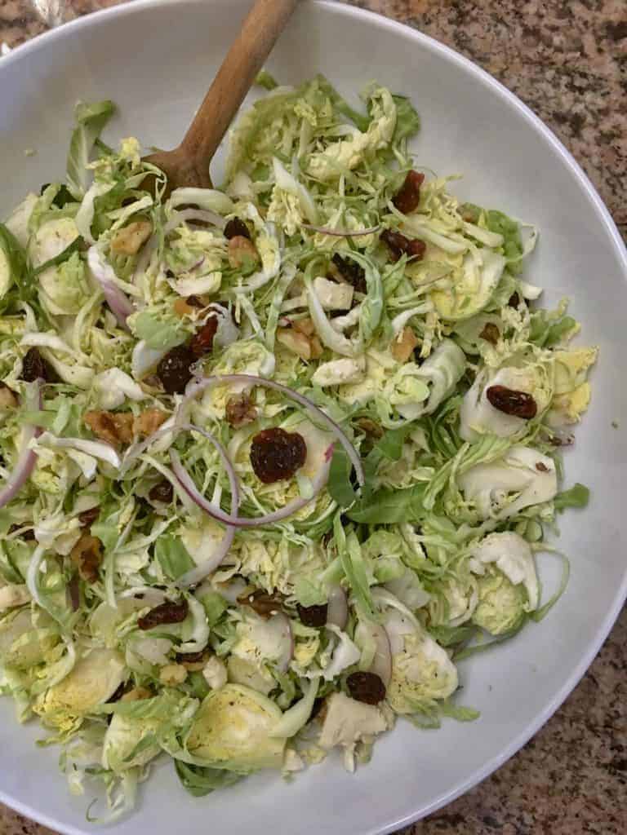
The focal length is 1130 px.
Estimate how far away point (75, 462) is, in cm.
32.9
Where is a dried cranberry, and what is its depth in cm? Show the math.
Location: (277, 454)
Edge pixels: (253, 470), (303, 439)
Apparent span = √((303 - 253)² + (470 - 439)²) = 59 px
Real span ≈ 1.7 cm
Distance from the camera = focal length · real span / apparent span = 1130 · 1.7 / 59 = 32.6 cm
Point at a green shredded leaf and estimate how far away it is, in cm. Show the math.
Location: (85, 141)
Edge pixels: (73, 196), (96, 102)
Apparent span = √((96 - 73)² + (196 - 102)²) = 97 px
Real span ≈ 2.9 cm
Distance from the camera = focal length · real span / apparent span = 1130 · 2.9 / 97 = 33.8 cm
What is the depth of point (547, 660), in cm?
33.2
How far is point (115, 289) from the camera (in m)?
0.33
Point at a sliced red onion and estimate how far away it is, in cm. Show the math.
Location: (286, 392)
Edge pixels: (192, 381), (360, 459)
Apparent span = √((360 - 192)² + (459 - 381)²) = 185 px
Real span ≈ 5.3 cm
Distance from the camera = focal length · real span / apparent span = 1130 · 5.3 / 185 = 32.4 cm
